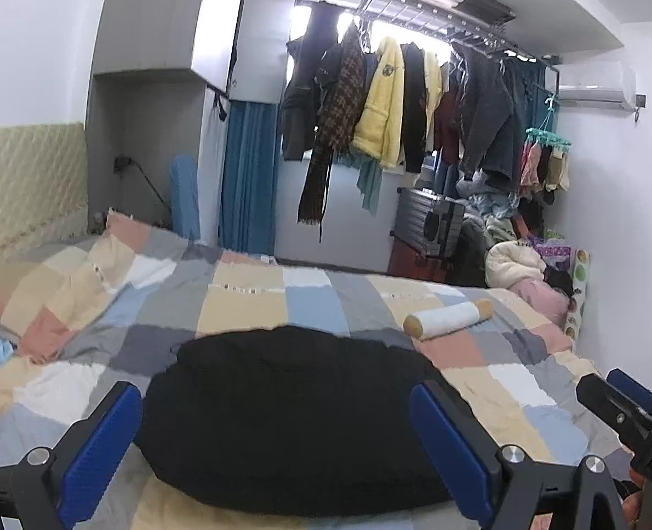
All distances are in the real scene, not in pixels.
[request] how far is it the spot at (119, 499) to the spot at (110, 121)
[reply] About 1.61 m
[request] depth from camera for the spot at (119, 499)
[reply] About 0.31 m
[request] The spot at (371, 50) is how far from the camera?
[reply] About 1.52 m
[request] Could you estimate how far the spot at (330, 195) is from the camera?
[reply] About 2.65 m
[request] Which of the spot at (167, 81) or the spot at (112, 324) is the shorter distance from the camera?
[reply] The spot at (112, 324)
